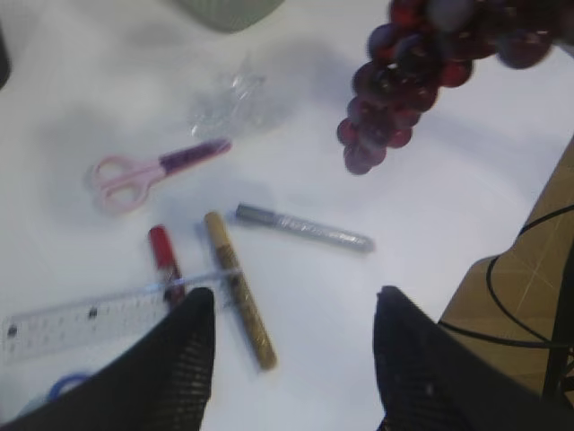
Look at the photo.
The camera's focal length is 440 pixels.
If the image were rotated 180 degrees, which side of the grape located at <457, 72> would the bottle located at <228, 15> be on, right or left?
A. left
B. right
Answer: B. right
A robot ignoring depth compares the image sizes of the bottle located at <228, 15> and the grape located at <457, 72>. Would it underestimate or overestimate the true size of the bottle located at <228, 15> relative to the grape located at <457, 72>?
A. overestimate
B. underestimate
Answer: B. underestimate
Which side of the grape located at <457, 72> do I nudge, right or left, so it ends up closer to the middle of the image?
A. left
B. right
Answer: B. right
Towing the bottle located at <228, 15> and the grape located at <457, 72> away from the lens together, is the bottle located at <228, 15> the trailing one?
A. no
B. yes
Answer: A. no
